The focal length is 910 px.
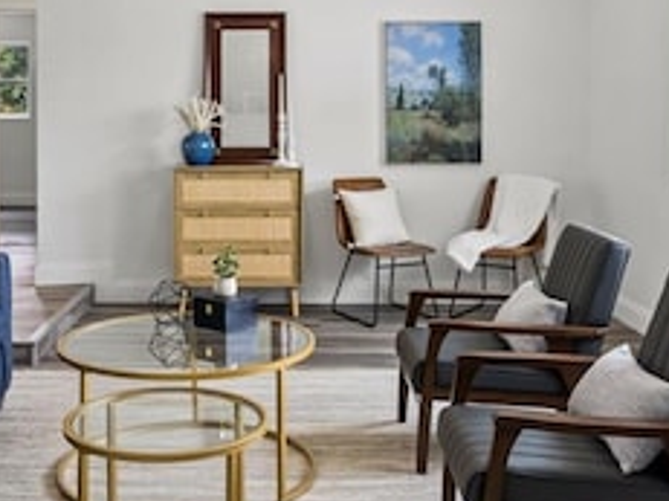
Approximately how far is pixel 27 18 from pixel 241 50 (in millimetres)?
4977

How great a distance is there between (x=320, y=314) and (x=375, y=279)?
42 cm

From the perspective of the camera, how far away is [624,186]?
5.76 meters

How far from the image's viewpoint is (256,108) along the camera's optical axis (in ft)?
19.7

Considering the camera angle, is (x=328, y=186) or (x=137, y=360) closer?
(x=137, y=360)

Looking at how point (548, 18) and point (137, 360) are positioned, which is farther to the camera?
point (548, 18)

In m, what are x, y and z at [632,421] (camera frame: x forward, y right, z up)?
(2.31, 0.71, -0.40)

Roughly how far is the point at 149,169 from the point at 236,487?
12.7 feet

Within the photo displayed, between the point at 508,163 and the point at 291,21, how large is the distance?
5.81 feet

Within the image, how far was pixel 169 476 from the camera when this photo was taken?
330 centimetres

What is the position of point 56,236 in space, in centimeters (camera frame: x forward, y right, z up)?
(603, -189, 11)

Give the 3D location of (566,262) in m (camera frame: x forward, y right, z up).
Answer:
(3.52, 0.86, -0.03)

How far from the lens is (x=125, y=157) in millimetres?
6010

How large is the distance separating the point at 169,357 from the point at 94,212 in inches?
133

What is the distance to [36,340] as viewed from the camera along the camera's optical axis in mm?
4586

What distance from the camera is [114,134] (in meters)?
5.98

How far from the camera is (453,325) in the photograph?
333 cm

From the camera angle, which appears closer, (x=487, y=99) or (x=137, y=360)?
(x=137, y=360)

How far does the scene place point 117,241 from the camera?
19.9ft

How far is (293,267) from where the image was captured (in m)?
5.65

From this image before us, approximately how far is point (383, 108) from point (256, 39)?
99 centimetres
